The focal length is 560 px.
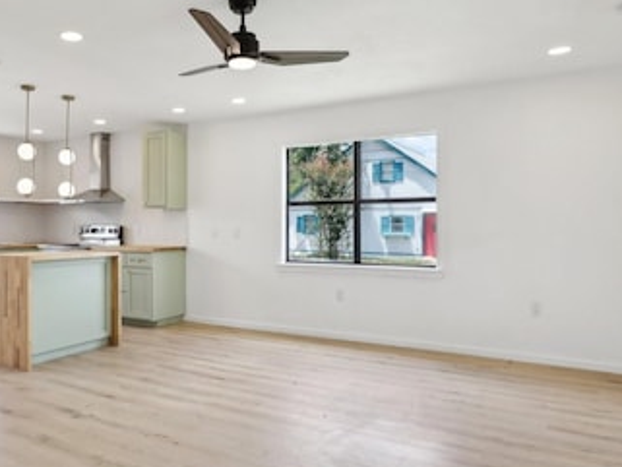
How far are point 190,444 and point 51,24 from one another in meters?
2.71

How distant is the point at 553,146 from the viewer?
532cm

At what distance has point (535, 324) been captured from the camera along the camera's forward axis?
5413mm

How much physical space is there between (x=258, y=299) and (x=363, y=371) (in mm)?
2113

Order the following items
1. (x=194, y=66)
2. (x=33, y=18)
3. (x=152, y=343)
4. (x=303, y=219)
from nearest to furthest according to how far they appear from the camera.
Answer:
(x=33, y=18) → (x=194, y=66) → (x=152, y=343) → (x=303, y=219)

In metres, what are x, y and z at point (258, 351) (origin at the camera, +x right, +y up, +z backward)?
(-0.54, -1.14, -5.41)

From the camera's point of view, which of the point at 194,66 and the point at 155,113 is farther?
the point at 155,113

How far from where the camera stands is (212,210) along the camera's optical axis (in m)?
6.91

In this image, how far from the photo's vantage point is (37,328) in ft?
14.8

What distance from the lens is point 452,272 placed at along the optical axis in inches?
224

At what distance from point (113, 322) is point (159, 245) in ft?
6.41

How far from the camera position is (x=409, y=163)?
6075 millimetres

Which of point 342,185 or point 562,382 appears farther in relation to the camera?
point 342,185

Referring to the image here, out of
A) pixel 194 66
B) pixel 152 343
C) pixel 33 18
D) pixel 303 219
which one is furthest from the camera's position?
pixel 303 219

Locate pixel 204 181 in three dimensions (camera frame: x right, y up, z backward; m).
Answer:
(-1.37, 0.66, -6.93)

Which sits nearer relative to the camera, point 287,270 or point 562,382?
point 562,382

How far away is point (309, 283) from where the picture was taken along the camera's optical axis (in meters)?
6.34

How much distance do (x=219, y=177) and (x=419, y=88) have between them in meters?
2.58

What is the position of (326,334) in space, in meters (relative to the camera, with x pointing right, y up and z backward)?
(0.12, -1.10, -6.23)

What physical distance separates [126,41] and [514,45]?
278cm

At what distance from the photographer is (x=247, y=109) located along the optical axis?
20.4 feet

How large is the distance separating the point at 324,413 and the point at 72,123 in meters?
4.99

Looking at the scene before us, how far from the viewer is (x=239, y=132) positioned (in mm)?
6699
